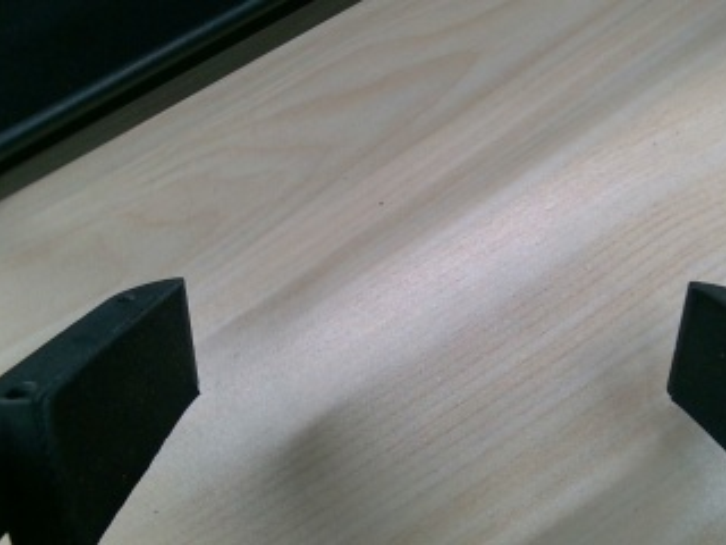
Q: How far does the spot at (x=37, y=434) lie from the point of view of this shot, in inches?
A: 2.4 in.
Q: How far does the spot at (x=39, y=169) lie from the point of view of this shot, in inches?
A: 9.6 in.
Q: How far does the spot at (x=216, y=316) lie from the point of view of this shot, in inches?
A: 7.3 in.
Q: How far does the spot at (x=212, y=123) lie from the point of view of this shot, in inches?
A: 9.4 in.
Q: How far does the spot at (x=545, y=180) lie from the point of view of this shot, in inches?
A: 7.3 in.
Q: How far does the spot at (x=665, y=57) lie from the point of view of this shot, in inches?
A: 8.0 in.
